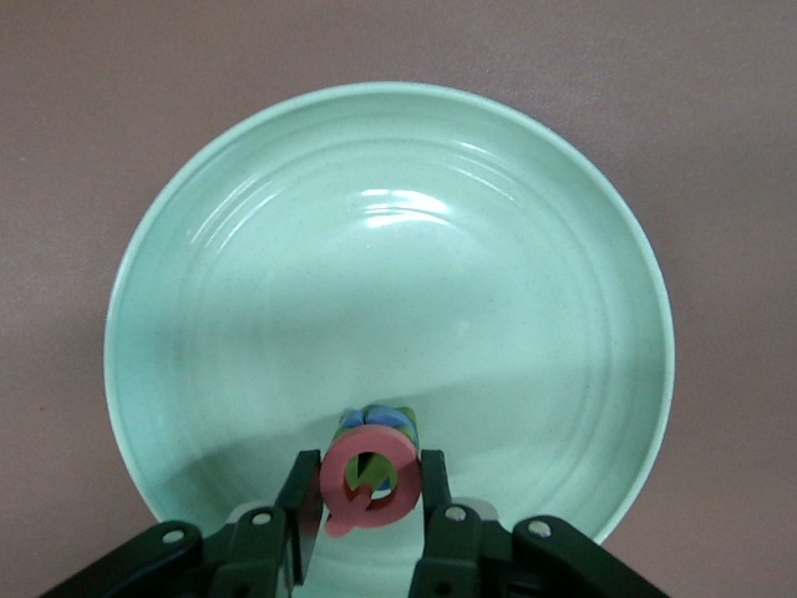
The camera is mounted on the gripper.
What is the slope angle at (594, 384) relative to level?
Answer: ~21 deg
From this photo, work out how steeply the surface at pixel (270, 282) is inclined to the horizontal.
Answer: ~4 deg
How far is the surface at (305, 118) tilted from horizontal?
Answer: ~67 deg
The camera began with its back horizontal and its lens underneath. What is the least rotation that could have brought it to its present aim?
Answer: ~8 deg
